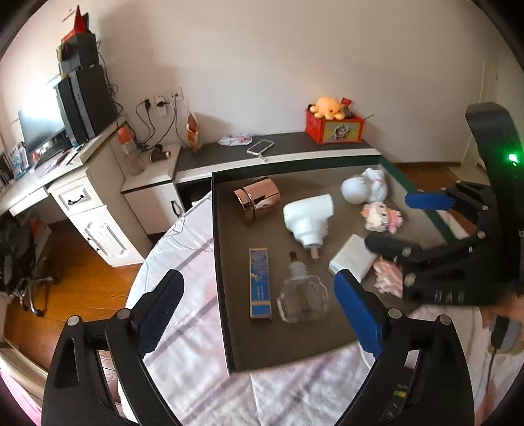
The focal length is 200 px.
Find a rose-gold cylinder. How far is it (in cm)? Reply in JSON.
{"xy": [259, 197], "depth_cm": 24.2}
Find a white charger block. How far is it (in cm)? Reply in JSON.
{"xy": [353, 256], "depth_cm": 19.5}
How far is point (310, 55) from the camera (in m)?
0.872
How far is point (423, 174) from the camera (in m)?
1.569
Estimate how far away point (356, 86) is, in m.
1.034
